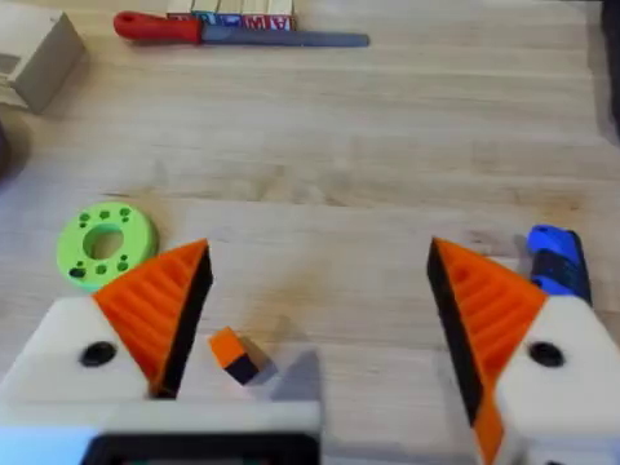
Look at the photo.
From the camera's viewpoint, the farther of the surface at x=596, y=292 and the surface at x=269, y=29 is the surface at x=269, y=29.
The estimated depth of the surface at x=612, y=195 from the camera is 0.469 m.
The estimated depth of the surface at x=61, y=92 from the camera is 0.555 m.
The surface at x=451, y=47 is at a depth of 0.565 m.
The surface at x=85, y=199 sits 0.487 m from the camera.
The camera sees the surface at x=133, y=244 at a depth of 0.442 m.
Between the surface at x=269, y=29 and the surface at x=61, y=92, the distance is 0.258 m.
